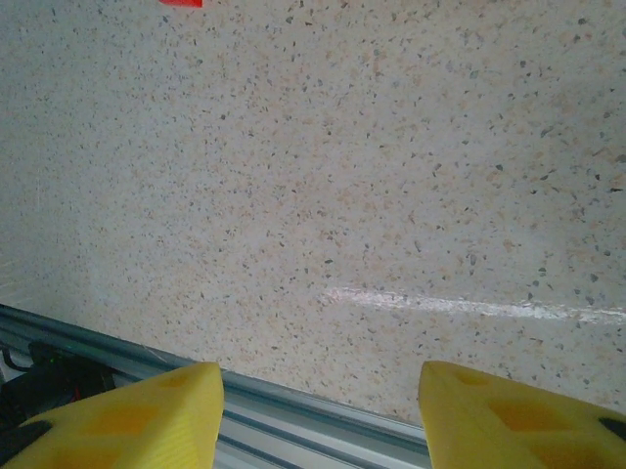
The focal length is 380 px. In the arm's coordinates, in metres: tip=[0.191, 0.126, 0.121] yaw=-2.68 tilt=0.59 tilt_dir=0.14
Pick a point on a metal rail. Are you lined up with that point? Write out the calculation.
Metal rail: pixel (293, 405)
Where the gripper would land: (444, 253)
Offset right in the image: about -0.101 m
Offset up in the image: about -0.141 m
Image right, in the arm's axes = (cos(yaw), sin(yaw)) = (cos(-2.68), sin(-2.68)) = (-0.895, -0.445)
Image up, in the arm's axes = (-sin(yaw), cos(yaw)) = (0.445, -0.895)
Move = offset right * image right + offset up * image up = -0.101 * (-0.895, -0.445) + (-0.141) * (0.445, -0.895) = (0.028, 0.171) m
Target = tip + move = (0.191, 0.126) + (0.028, 0.171) = (0.219, 0.297) m
Distance to move = sqrt(0.028^2 + 0.171^2) = 0.173 m
Lined up (within 0.02 m)? 0.173 >= 0.02, so no
